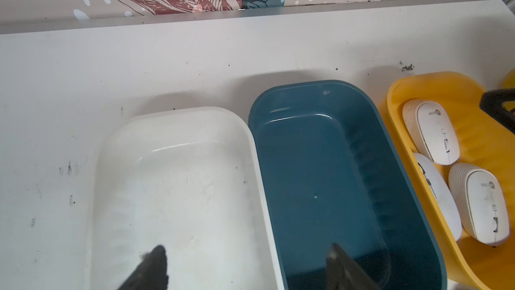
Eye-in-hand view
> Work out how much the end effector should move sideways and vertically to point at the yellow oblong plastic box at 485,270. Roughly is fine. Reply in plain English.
The move is 29 cm to the right and 18 cm down.
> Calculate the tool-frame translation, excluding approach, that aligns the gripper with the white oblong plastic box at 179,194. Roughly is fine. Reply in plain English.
The in-plane displacement from the gripper axis to the white oblong plastic box at 179,194 amounts to 8 cm to the left and 10 cm down.
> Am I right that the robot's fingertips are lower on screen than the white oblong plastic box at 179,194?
Yes.
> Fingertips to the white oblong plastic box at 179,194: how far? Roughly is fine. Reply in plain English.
I'd put it at 20 cm.
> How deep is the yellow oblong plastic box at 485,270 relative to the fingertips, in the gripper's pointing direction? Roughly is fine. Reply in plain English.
Still 11 cm.
